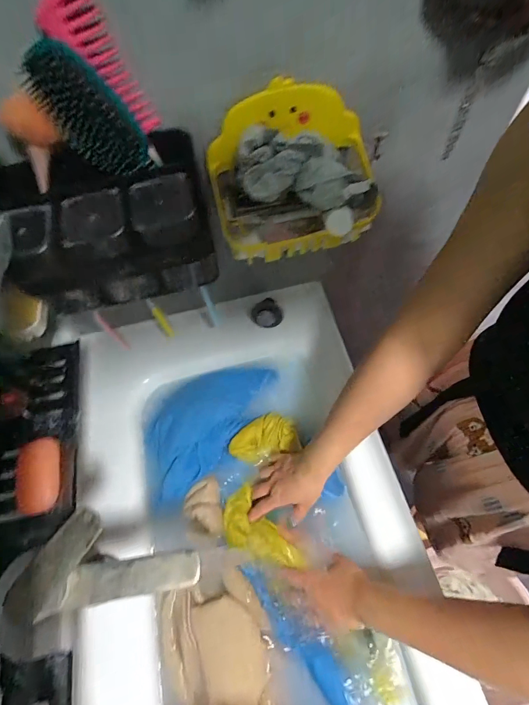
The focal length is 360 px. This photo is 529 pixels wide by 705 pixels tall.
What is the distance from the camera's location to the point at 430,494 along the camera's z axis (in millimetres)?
640

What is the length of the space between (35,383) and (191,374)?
0.814 ft

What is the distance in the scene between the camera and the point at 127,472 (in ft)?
1.865

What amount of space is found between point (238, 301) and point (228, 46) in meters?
0.375

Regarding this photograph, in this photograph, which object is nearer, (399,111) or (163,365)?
(399,111)

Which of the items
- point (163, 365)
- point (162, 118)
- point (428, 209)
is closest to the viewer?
point (162, 118)

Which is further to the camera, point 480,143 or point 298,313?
point 298,313

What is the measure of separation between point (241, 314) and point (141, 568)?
1.411 feet

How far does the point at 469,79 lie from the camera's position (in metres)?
0.419

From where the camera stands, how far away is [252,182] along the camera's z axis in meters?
0.401

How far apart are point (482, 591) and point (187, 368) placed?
1042mm

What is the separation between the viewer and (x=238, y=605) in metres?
0.487

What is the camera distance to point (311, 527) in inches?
20.79

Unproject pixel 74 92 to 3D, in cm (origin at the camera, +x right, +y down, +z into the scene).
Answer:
(-15.8, -21.6, 29.3)

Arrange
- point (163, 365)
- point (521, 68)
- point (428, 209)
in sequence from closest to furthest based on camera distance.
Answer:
point (521, 68) < point (428, 209) < point (163, 365)

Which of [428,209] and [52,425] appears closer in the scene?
[52,425]

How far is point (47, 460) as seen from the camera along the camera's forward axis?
41.5 centimetres

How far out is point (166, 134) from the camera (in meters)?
0.379

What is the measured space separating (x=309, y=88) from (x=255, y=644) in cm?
67.8

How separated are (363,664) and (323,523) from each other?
0.165 metres

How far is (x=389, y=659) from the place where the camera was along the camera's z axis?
0.452m

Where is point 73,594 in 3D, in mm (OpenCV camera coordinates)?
(-197, 248, 366)

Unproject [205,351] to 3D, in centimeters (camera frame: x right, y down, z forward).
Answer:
(-11.1, -0.2, 66.1)
